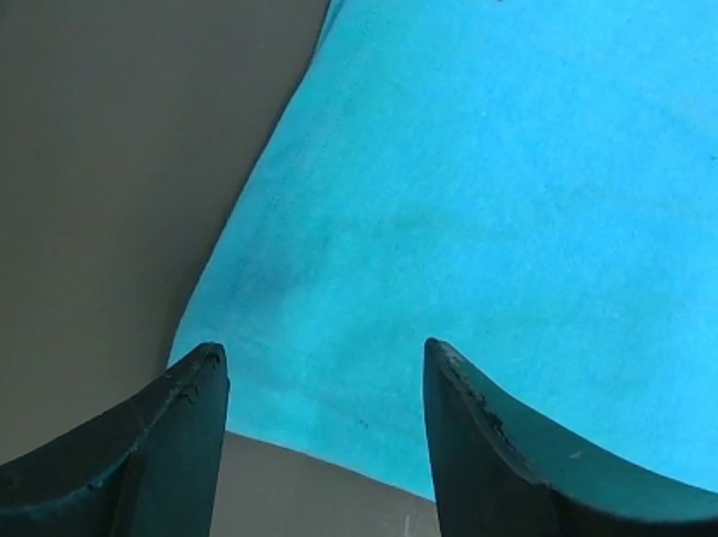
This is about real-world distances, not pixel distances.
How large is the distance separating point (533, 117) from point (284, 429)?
14.1cm

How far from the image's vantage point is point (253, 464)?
0.740ft

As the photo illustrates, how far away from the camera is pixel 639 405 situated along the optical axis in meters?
0.246

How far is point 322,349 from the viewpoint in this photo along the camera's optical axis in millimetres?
228

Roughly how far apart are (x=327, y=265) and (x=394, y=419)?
58 millimetres

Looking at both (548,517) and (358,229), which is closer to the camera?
(548,517)

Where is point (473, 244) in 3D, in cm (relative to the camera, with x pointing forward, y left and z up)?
(23.8, -4.0, 0.8)

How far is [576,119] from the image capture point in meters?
0.246

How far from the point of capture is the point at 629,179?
248mm

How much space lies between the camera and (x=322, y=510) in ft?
0.750

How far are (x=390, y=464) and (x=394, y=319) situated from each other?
5.0 cm

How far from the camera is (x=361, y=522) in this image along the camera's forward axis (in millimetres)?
231

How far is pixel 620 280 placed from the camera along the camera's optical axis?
0.809 ft

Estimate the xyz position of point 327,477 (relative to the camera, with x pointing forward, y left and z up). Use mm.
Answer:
(229, 11, -72)

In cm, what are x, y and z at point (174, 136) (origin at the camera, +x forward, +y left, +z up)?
(22.6, 6.3, 4.5)

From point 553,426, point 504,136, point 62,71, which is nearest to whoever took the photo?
point 553,426

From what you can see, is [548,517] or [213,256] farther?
[213,256]

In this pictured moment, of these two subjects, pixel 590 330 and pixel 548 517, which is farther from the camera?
pixel 590 330

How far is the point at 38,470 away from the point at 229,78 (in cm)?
17.8

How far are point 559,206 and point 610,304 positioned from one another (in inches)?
1.57

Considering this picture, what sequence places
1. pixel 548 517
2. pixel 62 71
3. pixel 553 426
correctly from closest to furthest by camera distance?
pixel 548 517
pixel 553 426
pixel 62 71

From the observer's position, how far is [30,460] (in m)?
0.081
